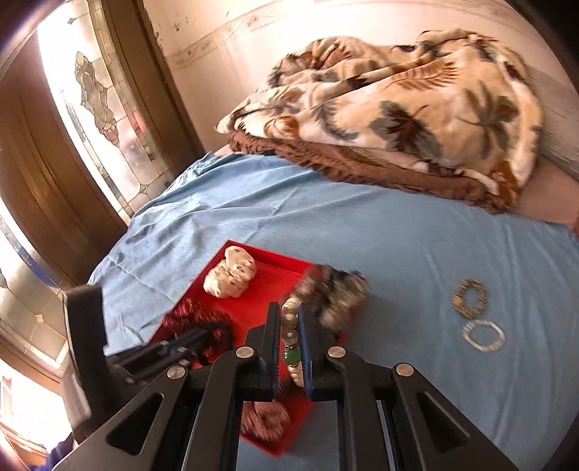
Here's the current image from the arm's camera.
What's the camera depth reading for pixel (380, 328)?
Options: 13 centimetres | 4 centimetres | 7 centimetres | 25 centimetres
25 centimetres
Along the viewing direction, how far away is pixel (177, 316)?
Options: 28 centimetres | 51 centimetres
28 centimetres
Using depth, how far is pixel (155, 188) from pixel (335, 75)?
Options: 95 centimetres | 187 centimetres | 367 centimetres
95 centimetres
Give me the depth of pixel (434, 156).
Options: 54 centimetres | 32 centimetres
32 centimetres
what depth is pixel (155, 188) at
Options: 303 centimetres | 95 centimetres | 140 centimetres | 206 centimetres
95 centimetres
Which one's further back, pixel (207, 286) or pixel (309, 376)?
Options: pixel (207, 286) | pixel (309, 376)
pixel (207, 286)
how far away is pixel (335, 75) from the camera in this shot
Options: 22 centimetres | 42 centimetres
42 centimetres
